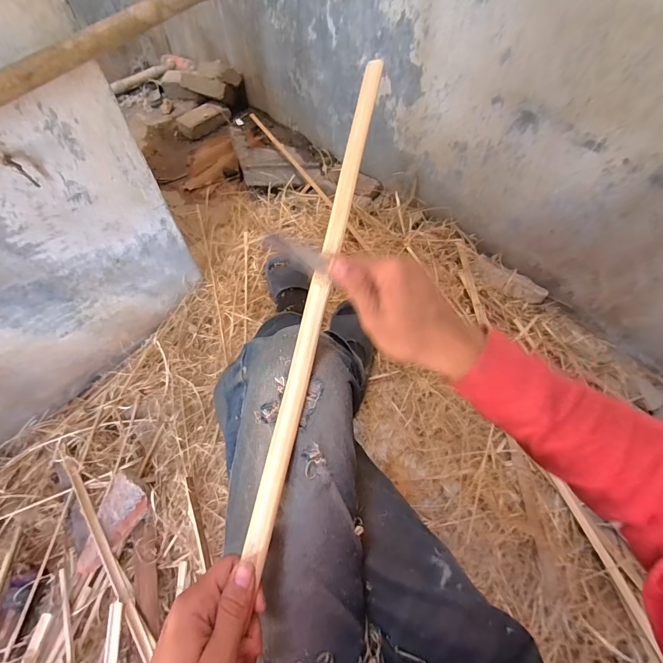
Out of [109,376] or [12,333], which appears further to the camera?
[109,376]

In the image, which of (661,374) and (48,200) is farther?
(661,374)

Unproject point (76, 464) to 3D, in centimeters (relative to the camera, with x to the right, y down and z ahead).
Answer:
(-57.2, 29.8, 75.3)

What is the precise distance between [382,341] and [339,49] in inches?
43.97

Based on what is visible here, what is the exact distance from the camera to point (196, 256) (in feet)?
3.638

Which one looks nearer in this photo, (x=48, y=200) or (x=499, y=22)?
(x=48, y=200)

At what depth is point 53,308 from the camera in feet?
2.270

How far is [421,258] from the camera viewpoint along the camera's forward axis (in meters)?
1.048

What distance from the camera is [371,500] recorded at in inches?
15.51

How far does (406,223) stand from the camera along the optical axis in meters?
1.101

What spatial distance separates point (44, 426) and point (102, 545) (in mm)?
330

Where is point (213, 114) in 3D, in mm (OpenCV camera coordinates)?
(-486, -886, 1405)

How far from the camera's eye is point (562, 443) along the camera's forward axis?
30.9 cm

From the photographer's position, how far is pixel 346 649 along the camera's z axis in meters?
0.335

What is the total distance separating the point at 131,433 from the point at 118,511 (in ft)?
0.565

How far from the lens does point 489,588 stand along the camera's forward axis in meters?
0.678

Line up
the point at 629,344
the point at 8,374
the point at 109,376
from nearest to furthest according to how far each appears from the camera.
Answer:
the point at 8,374, the point at 109,376, the point at 629,344

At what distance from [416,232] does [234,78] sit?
39.26 inches

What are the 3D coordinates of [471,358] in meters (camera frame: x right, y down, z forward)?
(0.116, 0.022, 0.306)

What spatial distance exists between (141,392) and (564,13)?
1.166 m

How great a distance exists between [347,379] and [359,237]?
77.7cm

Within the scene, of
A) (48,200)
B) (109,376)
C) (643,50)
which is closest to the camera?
(48,200)

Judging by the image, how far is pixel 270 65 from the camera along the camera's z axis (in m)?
1.283
